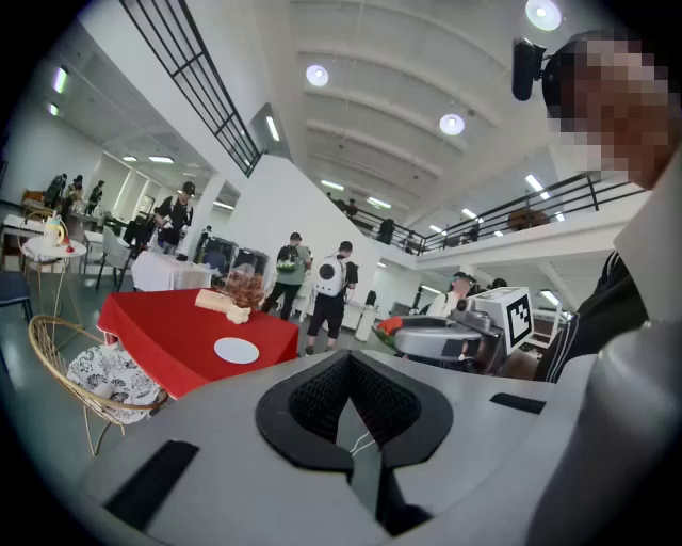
| 3D distance between the small plate at (237, 349) and point (268, 134) (m) | 5.72 |
| the small plate at (237, 349) camera depth (m) | 0.48 |
| point (243, 212) range from camera (m) | 3.37 |
| depth at point (357, 302) (m) | 3.72 |
| depth to point (401, 304) (m) | 5.30 |
| point (214, 160) depth estimate (m) | 2.32 |
| camera-nearest of point (291, 400) and point (268, 134) | point (291, 400) |
